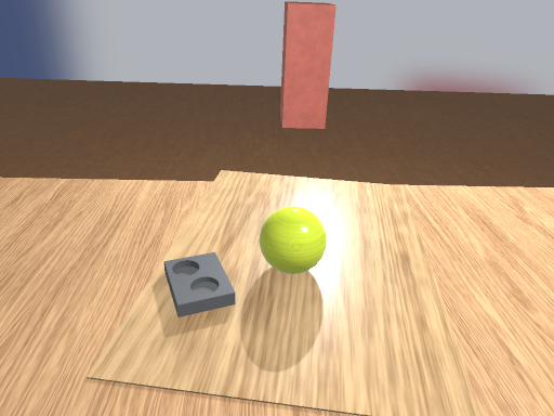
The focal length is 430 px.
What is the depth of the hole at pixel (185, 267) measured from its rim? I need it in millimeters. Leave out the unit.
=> 7
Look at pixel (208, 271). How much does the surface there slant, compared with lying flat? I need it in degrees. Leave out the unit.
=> 1
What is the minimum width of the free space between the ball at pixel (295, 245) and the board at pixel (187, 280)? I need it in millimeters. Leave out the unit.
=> 40
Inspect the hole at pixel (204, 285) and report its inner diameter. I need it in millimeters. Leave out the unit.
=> 26
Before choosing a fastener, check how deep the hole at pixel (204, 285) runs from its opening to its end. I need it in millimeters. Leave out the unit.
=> 6
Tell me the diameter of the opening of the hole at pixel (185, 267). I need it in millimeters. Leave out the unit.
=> 26
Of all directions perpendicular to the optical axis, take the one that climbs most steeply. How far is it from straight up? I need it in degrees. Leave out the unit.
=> 27
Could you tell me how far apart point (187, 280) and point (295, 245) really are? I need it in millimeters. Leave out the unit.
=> 105
